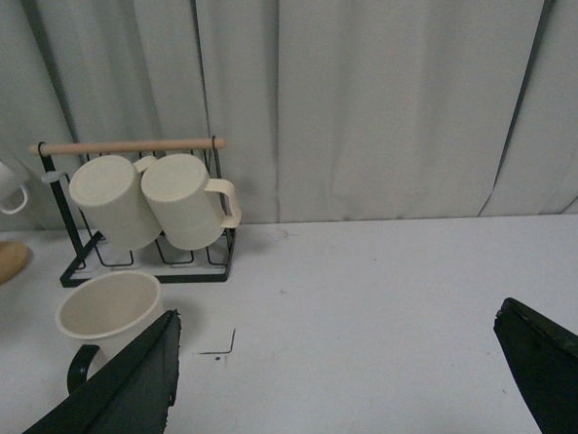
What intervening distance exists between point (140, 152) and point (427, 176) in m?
0.421

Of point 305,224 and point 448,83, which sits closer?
point 448,83

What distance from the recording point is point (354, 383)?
38.1 cm

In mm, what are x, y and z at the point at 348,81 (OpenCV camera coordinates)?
(78, -178, 512)

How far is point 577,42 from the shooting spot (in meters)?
0.480

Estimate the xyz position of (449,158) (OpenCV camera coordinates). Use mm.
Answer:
(241, -87, 580)

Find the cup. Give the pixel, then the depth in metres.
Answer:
(110, 303), 0.404 metres

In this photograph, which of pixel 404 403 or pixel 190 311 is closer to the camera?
pixel 404 403

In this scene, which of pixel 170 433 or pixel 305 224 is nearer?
pixel 170 433

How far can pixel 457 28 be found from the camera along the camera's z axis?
0.481 metres

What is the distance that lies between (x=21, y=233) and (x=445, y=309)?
678mm

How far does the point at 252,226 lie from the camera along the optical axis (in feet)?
2.133

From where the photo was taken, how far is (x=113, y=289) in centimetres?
40.0

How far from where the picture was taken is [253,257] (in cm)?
57.1

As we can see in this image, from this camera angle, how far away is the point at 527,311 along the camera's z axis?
0.089 m

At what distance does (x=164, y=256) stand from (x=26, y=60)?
299 mm

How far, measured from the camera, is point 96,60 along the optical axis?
1.575 feet

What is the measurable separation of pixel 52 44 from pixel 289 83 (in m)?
0.301
